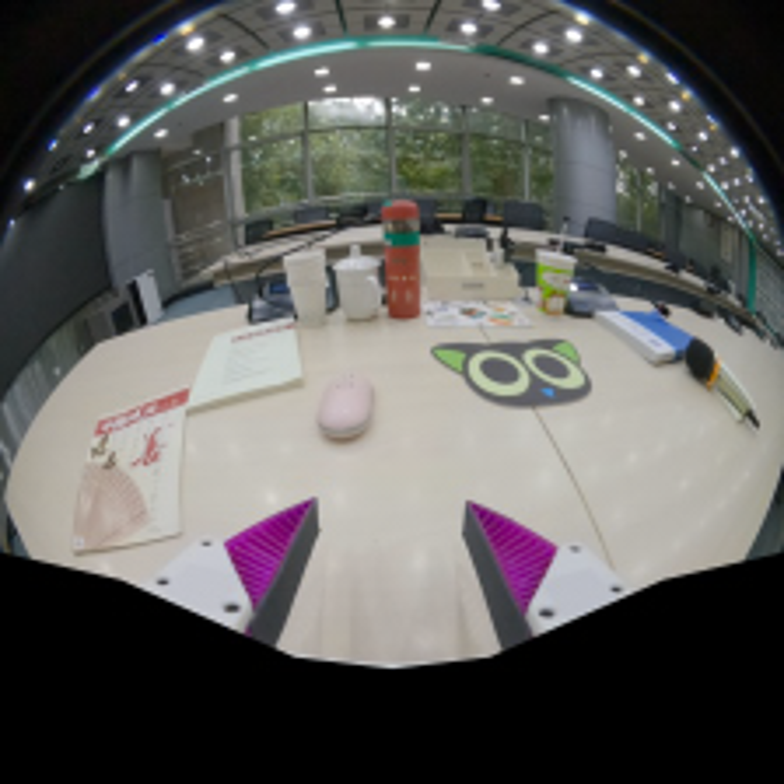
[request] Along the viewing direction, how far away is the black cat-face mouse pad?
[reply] ~0.405 metres.
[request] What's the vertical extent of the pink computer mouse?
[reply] ~0.028 metres.
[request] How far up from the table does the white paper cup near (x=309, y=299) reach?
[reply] ~0.079 metres.
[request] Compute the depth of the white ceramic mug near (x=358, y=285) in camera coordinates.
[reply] ~0.521 metres.
